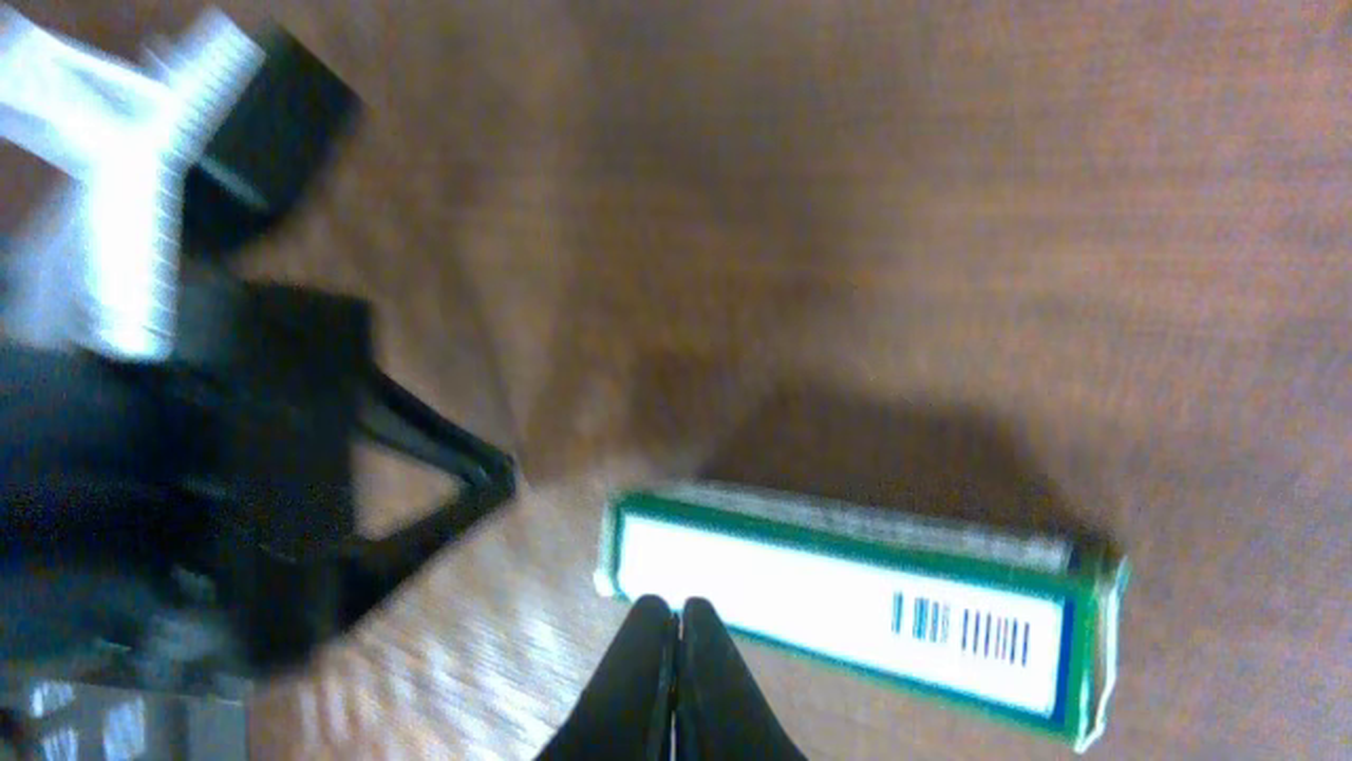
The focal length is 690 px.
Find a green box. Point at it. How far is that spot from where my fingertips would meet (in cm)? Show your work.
Where the fingertips would meet: pixel (668, 630), depth ≈ 9.5 cm
Green box: pixel (960, 609), depth ≈ 11.6 cm
Ahead = object depth − fingertip depth = 11.6 − 9.5 = 2.1 cm
Right of the fingertips ≈ 4.9 cm
Down from the fingertips ≈ 0.4 cm
Straight-line distance = √(ahead² + right² + down²) = √(2.1² + 4.9² + 0.4²) = 5.3 cm
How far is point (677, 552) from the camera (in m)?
0.15
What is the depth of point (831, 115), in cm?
14.9
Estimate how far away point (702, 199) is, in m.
0.17
